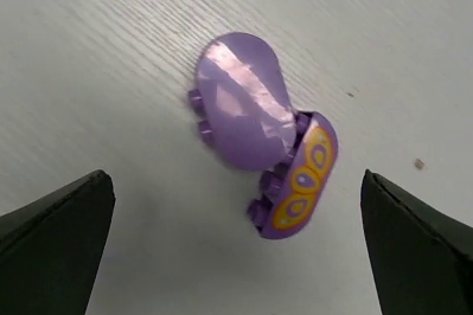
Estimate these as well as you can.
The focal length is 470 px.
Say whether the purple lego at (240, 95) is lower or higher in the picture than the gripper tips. higher
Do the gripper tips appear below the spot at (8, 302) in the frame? no
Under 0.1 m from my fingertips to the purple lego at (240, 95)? yes
